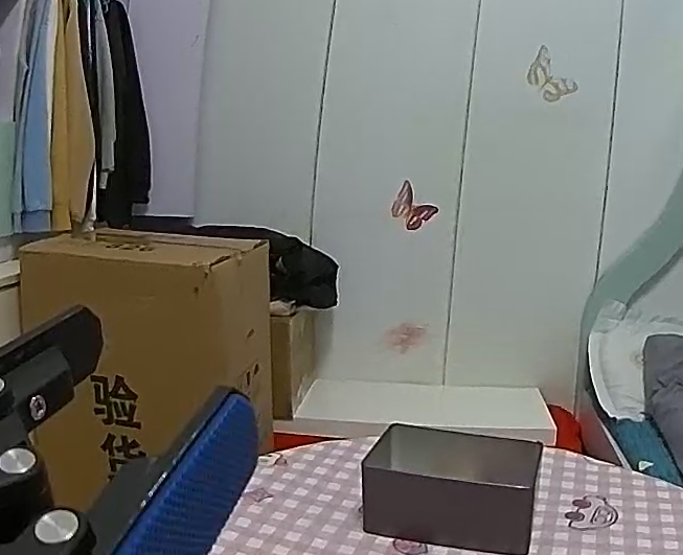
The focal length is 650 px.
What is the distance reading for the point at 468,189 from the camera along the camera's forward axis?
1.683m

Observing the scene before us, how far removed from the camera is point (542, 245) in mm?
1675

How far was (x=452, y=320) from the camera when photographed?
1751 mm

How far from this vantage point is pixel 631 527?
1.670 feet

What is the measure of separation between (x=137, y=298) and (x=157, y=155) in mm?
724

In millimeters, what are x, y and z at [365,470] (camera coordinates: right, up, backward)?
(14, -158, -518)

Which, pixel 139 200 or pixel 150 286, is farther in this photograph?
pixel 139 200

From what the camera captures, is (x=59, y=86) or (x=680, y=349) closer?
(x=59, y=86)

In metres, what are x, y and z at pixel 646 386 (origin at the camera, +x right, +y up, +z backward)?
(0.705, -0.272, -1.394)

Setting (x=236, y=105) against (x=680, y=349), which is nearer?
(x=680, y=349)

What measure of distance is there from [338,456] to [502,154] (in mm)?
1186

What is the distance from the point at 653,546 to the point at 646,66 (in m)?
1.451

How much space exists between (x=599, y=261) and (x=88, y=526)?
1.737 metres

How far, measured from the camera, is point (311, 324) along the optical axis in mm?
1730

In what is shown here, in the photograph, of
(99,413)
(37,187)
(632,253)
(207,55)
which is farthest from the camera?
(207,55)

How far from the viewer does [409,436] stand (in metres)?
0.594

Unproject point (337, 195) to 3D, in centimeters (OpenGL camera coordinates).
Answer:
(-1.3, 21.7, -174.2)

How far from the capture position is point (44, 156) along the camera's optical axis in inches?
50.06

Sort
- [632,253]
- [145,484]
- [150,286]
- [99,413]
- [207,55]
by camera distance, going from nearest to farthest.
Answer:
[145,484], [150,286], [99,413], [632,253], [207,55]

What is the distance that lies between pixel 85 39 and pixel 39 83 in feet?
0.672

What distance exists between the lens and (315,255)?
5.202 feet

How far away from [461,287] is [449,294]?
38 millimetres

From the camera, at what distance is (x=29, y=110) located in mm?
1241
